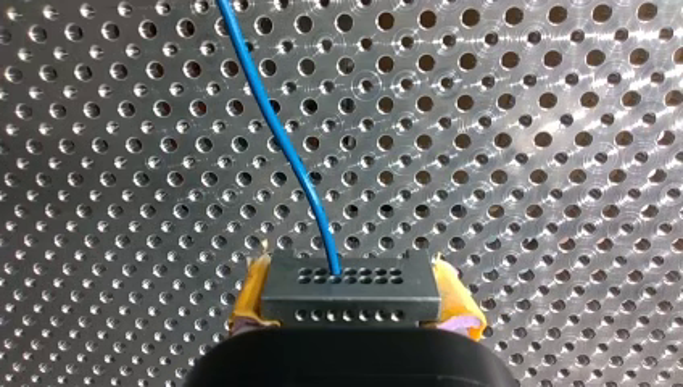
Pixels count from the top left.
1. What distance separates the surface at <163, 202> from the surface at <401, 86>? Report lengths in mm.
Straight line: 152 mm.
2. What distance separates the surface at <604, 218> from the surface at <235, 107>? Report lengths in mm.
Straight line: 210 mm.
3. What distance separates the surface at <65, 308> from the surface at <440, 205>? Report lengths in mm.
Straight line: 255 mm.
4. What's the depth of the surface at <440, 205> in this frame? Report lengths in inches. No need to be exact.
Close to 11 in.
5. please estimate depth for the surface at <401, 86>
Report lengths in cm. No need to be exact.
Depth: 25 cm.
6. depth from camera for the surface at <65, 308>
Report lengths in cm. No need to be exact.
It's roughly 32 cm from the lens.
